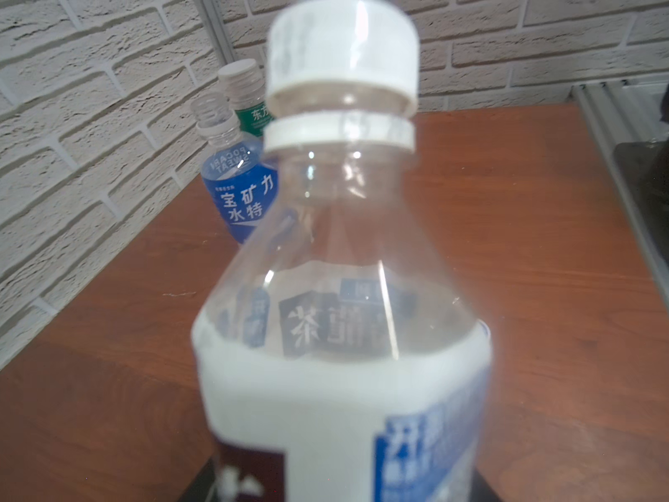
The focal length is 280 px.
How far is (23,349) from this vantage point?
15.39 inches

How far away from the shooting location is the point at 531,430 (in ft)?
0.685

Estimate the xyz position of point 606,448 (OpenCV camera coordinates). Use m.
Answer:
(0.194, 0.132, 0.193)

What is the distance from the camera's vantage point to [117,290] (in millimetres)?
427

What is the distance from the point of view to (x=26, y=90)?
405mm

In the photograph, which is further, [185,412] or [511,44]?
[511,44]

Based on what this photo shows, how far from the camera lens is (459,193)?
1.327 ft

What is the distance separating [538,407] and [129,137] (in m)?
0.695

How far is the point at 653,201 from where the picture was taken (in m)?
0.319

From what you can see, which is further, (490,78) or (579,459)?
(490,78)

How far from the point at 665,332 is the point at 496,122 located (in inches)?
15.45

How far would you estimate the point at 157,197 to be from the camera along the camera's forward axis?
1.914ft

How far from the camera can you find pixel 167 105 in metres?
0.591

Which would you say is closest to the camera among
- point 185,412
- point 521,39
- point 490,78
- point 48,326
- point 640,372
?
point 640,372

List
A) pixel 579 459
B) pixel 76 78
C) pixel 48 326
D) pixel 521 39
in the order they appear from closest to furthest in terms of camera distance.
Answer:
pixel 579 459, pixel 48 326, pixel 76 78, pixel 521 39

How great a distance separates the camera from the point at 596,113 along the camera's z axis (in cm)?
45.9

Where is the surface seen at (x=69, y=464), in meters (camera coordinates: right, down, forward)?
(-0.259, 0.195, 0.272)

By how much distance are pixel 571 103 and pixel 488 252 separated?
1.270 feet

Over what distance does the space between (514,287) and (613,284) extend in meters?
0.088

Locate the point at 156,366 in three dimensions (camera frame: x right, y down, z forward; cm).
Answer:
(-20.4, 12.4, 32.3)

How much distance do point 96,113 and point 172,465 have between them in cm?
52.2

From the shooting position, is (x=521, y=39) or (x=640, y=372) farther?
(x=521, y=39)

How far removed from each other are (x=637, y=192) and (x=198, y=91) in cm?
79.2
